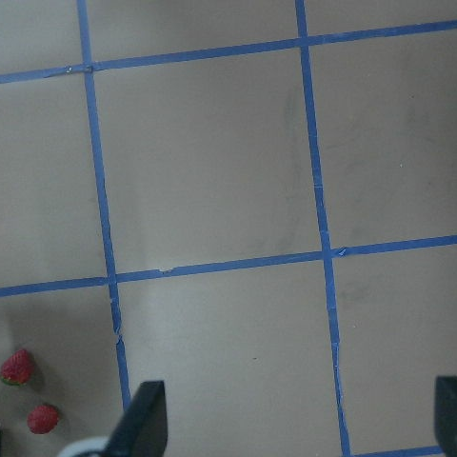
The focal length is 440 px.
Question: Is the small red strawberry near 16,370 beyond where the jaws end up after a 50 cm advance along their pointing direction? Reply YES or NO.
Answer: NO

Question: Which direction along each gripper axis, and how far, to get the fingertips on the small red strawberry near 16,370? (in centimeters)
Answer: It's 28.2 cm left, 12.7 cm down and 30.1 cm forward in the gripper's frame.

